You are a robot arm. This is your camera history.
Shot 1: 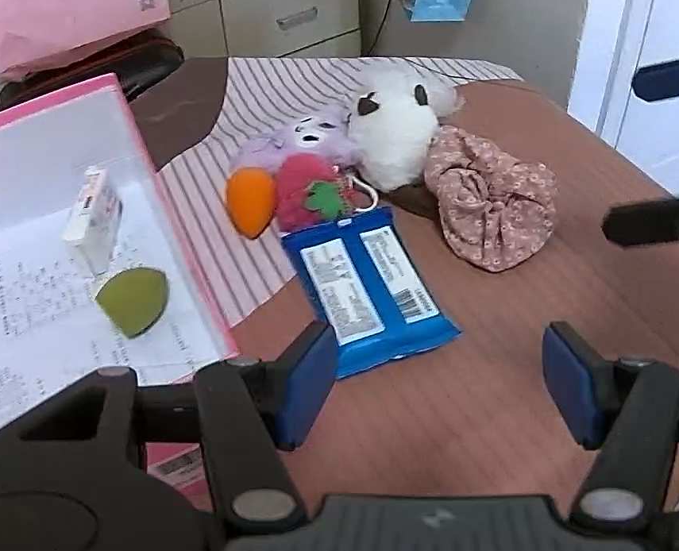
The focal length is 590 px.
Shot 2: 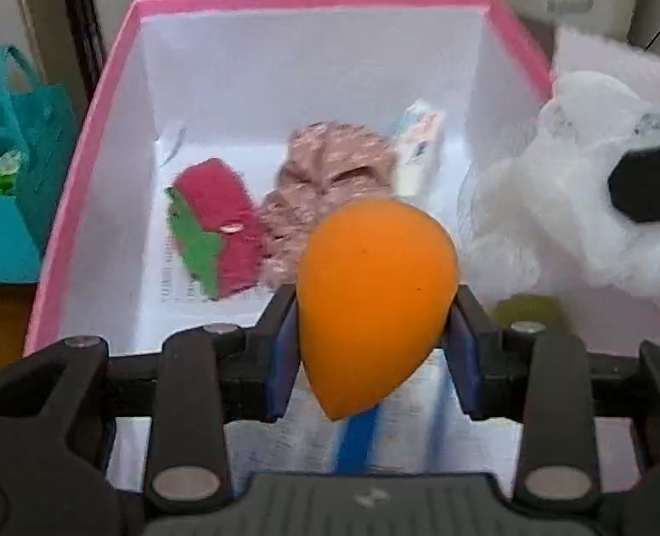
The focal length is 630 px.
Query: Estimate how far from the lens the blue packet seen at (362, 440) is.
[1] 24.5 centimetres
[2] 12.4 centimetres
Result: [1]
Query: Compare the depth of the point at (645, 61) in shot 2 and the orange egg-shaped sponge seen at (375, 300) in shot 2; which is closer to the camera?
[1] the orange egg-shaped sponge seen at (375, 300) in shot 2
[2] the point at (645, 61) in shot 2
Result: [1]
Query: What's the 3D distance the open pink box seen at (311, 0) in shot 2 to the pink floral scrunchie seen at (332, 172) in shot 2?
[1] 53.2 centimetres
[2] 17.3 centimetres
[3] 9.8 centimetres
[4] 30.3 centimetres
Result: [3]
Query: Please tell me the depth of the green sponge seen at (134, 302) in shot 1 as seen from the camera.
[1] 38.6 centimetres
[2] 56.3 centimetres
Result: [1]
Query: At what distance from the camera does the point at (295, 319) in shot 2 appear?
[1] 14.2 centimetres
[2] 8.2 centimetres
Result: [1]
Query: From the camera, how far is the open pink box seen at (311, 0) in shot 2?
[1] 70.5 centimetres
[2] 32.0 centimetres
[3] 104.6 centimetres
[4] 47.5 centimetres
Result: [2]
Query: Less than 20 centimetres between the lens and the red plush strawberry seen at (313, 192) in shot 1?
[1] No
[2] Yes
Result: [1]
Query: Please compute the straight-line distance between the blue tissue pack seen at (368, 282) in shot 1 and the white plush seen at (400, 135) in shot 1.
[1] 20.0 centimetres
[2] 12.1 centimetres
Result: [2]
